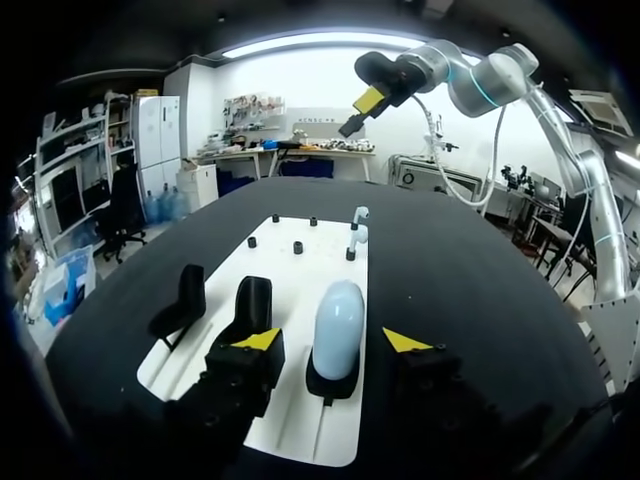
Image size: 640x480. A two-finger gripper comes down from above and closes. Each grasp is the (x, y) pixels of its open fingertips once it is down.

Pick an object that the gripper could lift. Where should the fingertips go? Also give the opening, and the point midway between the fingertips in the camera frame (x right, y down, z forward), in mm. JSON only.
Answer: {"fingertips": [[293, 344], [379, 350]], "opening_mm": 47, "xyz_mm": [1, 52, 104]}

